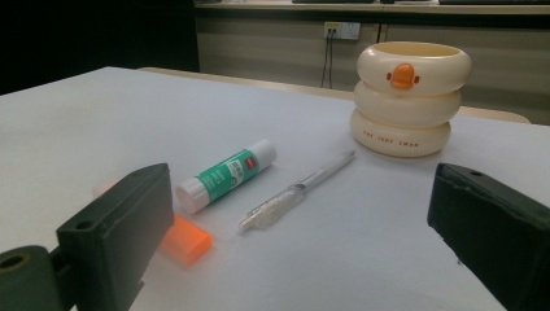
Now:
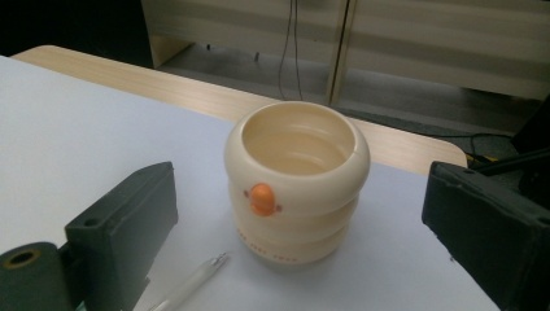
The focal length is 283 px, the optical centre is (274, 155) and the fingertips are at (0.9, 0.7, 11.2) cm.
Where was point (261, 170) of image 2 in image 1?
[401, 56]
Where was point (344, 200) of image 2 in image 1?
[460, 80]
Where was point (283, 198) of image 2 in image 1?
[421, 70]
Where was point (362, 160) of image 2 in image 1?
[468, 57]
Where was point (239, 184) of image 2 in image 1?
[382, 71]
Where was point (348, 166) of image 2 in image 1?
[461, 56]
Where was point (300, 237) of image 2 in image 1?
[425, 117]
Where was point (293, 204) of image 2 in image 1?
[428, 74]
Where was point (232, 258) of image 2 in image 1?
[360, 155]
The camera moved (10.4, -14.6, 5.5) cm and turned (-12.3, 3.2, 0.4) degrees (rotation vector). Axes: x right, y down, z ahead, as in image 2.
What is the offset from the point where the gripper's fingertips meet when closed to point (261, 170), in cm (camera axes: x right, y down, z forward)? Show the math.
In image 1: (401, 56)
Lens distortion: small
With the camera's turn undone = (401, 56) rotated by (12.3, -3.2, -0.4) degrees = (394, -16)
Parallax in y = -16 - 170 = -186 px
Pixels from centre = -16 - 155 = -171 px
Depth = (focal length × move down - pixels from centre × move ahead) / parallax = (283 × (-14.6) - (-171) × 5.5) / (-186) = (-4131.8 - (-940.5)) / (-186) = -3191.3 / (-186) = 17.2 cm
Right of the camera = (x - centre x) × depth / focal length = (261 - 274) × 17.2 / 283 = -0.8 cm
Down from the camera = (y - centre y) × depth / focal length = (170 - 155) × 17.2 / 283 = 0.9 cm
From the fingertips = (right, down, depth) - fingertips = (-0.8, 0.9, 17.2) - (0.9, 0.7, 11.2) = (-1.7, 0.2, 6.0) cm
Between the fingers? no
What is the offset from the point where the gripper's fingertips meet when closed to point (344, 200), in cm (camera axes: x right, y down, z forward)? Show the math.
In image 1: (460, 80)
Lens distortion: small
With the camera's turn undone = (460, 80) rotated by (12.3, -3.2, -0.4) degrees = (452, 13)
Parallax in y = 13 - 200 = -187 px
Pixels from centre = 13 - 155 = -142 px
Depth = (focal length × move down - pixels from centre × move ahead) / parallax = (283 × (-14.6) - (-142) × 5.5) / (-187) = (-4131.8 - (-781)) / (-187) = -3350.8 / (-187) = 17.9 cm
Right of the camera = (x - centre x) × depth / focal length = (344 - 274) × 17.9 / 283 = 4.4 cm
Down from the camera = (y - centre y) × depth / focal length = (200 - 155) × 17.9 / 283 = 2.8 cm
From the fingertips = (right, down, depth) - fingertips = (4.4, 2.8, 17.9) - (0.9, 0.7, 11.2) = (3.5, 2.1, 6.7) cm
Between the fingers? no
